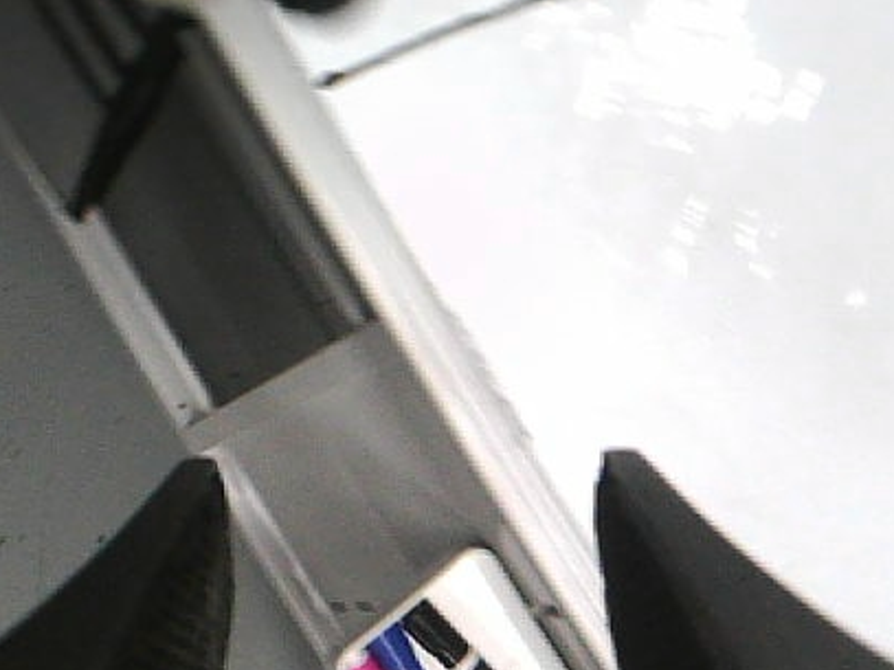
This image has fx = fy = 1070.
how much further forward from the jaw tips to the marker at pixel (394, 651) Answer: 26.6 centimetres.
